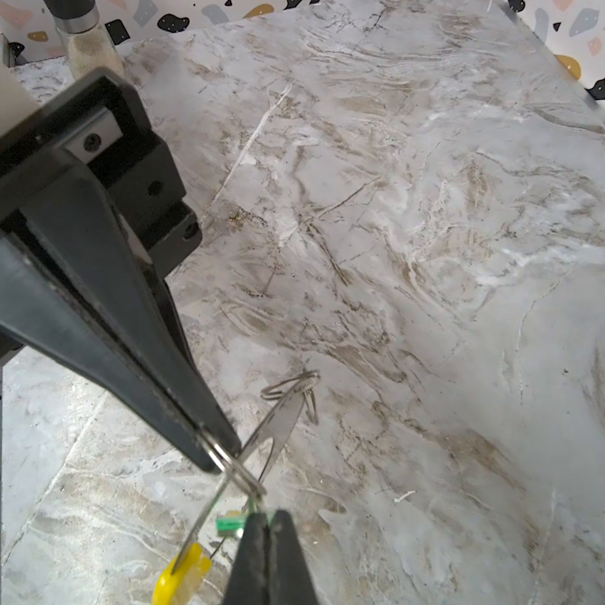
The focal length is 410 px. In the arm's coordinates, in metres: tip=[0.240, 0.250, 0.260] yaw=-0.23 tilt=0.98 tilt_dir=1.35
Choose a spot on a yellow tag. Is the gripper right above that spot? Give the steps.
Yellow tag: pixel (177, 583)
Going straight down, the gripper lands at: (266, 542)
Gap right in the image ≈ -0.026 m
Gap up in the image ≈ -0.012 m
Image right, in the arm's axes = (cos(yaw), sin(yaw)) = (cos(-0.23), sin(-0.23)) = (0.974, -0.228)
Image up, in the arm's axes = (-sin(yaw), cos(yaw)) = (0.228, 0.974)
Move = gap right × image right + gap up × image up = -0.026 × (0.974, -0.228) + (-0.012) × (0.228, 0.974) = (-0.028, -0.006) m
Goal = tip + move = (0.240, 0.250) + (-0.028, -0.006) = (0.212, 0.244) m
Distance to move = √((-0.028)² + (-0.006)²) = 0.029 m
Lined up (within 0.02 m)? 0.029 ≥ 0.02, so no
